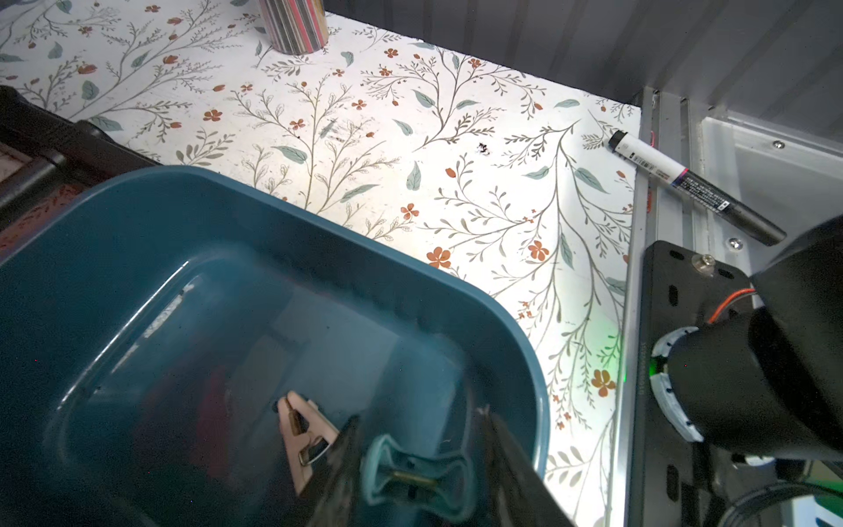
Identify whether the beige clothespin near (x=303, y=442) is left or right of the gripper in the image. Left
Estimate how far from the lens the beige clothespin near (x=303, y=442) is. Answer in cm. 15.0 centimeters
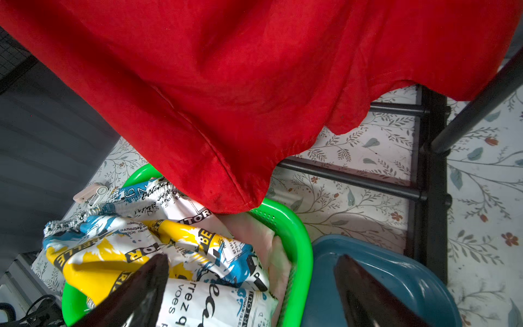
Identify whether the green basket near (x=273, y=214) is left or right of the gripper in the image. Right
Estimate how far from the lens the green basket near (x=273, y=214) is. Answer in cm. 27.1 centimeters
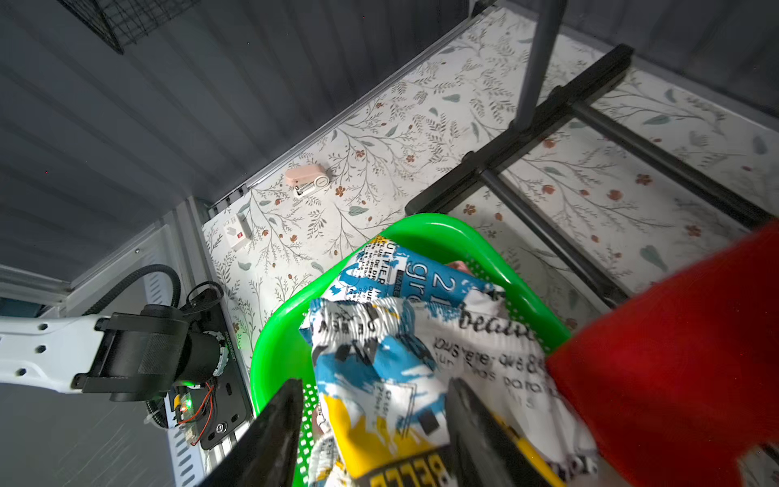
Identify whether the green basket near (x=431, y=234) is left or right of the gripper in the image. Right
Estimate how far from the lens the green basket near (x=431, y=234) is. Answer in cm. 29.1 centimeters
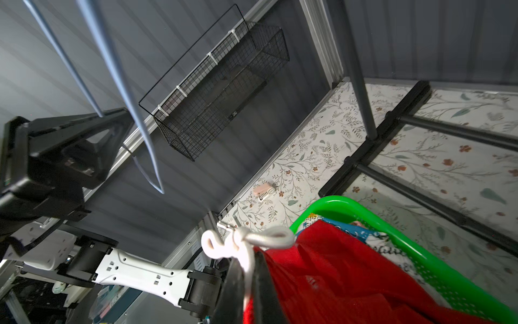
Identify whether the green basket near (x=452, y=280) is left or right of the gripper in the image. Right
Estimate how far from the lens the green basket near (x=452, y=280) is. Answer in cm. 22.4 centimeters
